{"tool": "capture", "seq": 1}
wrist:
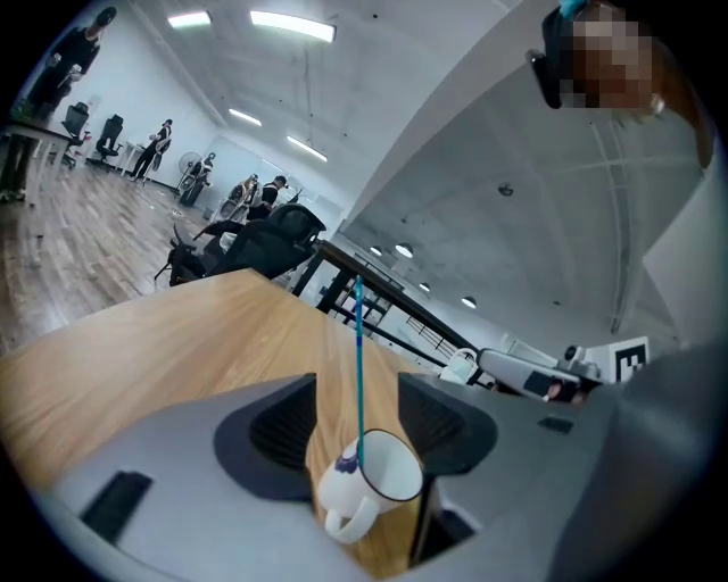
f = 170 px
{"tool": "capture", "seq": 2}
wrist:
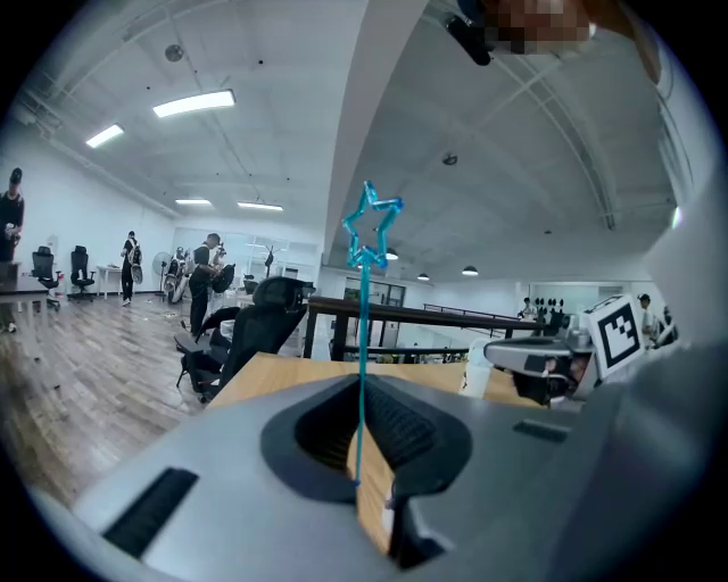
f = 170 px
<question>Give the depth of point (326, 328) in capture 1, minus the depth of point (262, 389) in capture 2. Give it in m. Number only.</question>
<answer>0.17</answer>
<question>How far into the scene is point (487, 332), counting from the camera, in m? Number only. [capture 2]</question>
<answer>5.25</answer>
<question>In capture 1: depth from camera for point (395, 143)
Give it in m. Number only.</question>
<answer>1.28</answer>
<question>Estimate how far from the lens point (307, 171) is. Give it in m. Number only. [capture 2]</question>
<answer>3.44</answer>
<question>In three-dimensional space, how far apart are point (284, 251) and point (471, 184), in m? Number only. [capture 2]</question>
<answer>5.10</answer>
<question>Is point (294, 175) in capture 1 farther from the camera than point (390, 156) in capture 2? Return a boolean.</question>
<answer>True</answer>
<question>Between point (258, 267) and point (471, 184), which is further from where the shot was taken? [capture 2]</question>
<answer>point (258, 267)</answer>
